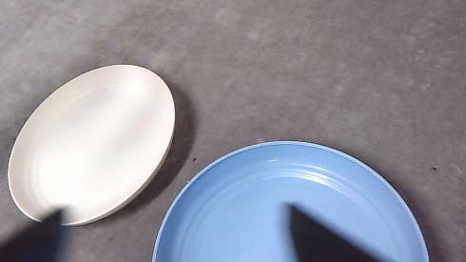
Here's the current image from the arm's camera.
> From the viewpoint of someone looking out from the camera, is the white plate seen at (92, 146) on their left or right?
left
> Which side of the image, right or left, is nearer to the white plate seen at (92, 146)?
left
